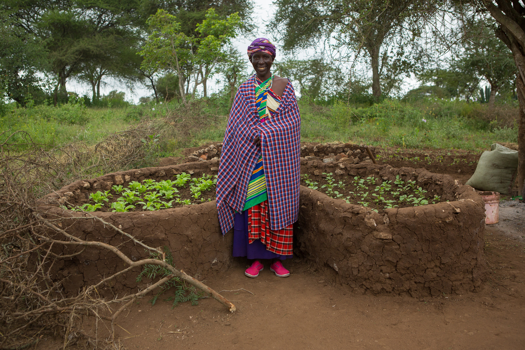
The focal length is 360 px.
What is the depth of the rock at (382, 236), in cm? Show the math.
Opposite edges: (373, 234), (392, 236)
Actual size ≈ 12.9 cm
Size in the image = √((392 - 373)² + (236 - 234)²) = 19 px
Depth = focal length × actual size / size in the image = 360 × 12.9 / 19 = 244.4 cm
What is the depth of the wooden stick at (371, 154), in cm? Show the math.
Opposite edges: (365, 145), (375, 163)
Actual size ≈ 27.0 cm
Size in the image = √((375 - 365)² + (163 - 145)²) = 21 px
Depth = focal length × actual size / size in the image = 360 × 27.0 / 21 = 462.9 cm
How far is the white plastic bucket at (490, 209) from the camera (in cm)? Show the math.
Opposite edges: (488, 191), (496, 223)
Actual size ≈ 37.0 cm
Size in the image = √((496 - 488)² + (223 - 191)²) = 33 px
Depth = focal length × actual size / size in the image = 360 × 37.0 / 33 = 403.6 cm
